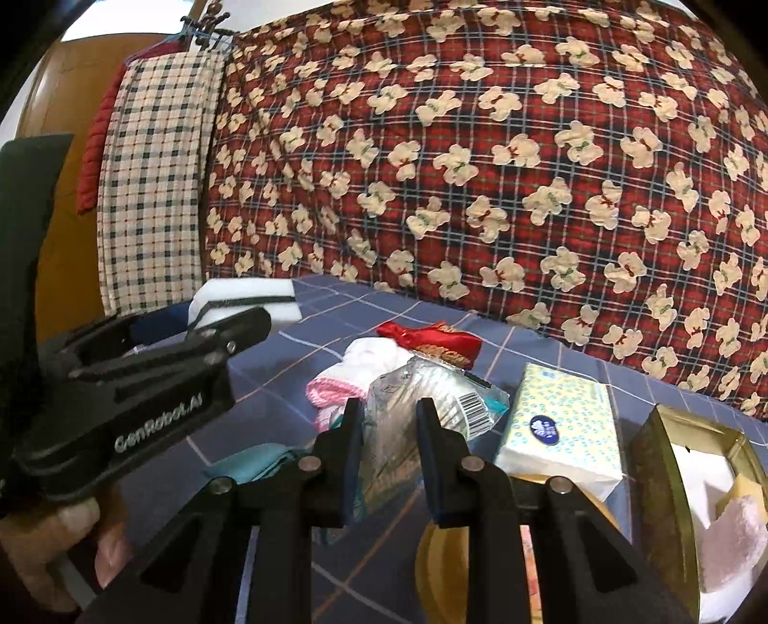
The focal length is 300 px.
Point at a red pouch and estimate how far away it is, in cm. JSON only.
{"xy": [427, 339], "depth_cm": 29.7}
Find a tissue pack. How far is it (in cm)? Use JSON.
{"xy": [562, 427], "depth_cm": 17.4}
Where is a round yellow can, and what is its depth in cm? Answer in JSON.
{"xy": [432, 552], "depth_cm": 10.9}
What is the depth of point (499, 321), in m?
0.49
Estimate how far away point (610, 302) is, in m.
0.37
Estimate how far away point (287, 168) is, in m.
0.59
